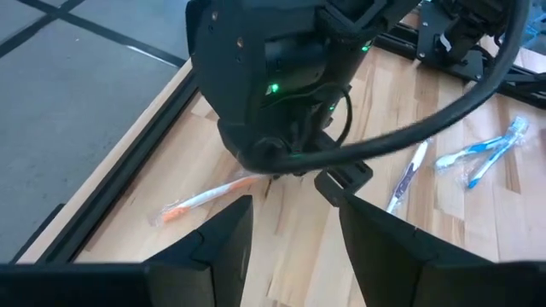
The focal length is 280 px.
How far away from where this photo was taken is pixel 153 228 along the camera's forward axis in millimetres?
293

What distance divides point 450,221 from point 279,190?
22.7 centimetres

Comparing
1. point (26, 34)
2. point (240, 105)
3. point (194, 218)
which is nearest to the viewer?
point (240, 105)

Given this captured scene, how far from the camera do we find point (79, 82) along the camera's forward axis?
1.35 meters

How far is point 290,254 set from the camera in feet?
0.99

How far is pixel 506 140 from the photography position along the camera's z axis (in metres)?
0.43

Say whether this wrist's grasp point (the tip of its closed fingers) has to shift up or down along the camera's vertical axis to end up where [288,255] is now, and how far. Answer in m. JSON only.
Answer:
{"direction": "down", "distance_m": 0.090}

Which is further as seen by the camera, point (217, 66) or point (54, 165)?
point (54, 165)

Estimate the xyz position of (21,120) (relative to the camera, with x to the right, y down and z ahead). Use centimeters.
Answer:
(-110.7, -15.5, 119.7)

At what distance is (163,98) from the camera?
1.213ft

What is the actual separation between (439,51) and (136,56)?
59.14 inches

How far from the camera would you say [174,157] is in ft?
1.11

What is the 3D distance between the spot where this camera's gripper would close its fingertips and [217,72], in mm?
102

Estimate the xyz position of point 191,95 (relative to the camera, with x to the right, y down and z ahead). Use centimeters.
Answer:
(-11.8, -8.7, 39.2)

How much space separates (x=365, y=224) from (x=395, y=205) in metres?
0.30

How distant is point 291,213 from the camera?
0.33m

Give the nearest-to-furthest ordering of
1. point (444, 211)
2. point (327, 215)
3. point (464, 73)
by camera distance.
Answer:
point (327, 215), point (444, 211), point (464, 73)

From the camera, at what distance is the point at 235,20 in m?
0.14

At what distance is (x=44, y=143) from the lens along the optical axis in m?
1.16

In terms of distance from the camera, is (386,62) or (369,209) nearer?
(369,209)

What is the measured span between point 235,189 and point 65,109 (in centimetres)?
133.3

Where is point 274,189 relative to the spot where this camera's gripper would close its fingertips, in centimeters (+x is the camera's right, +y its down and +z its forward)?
(-1.1, 2.2, 23.1)

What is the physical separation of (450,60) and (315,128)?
1.322ft

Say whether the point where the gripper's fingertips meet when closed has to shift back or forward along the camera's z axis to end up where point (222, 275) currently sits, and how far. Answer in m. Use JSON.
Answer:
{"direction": "back", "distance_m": 0.047}

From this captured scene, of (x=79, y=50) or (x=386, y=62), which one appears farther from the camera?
(x=79, y=50)

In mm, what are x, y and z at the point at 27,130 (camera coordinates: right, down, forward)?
(-1063, -109, 1176)

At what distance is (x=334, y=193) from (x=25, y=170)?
1.34 meters
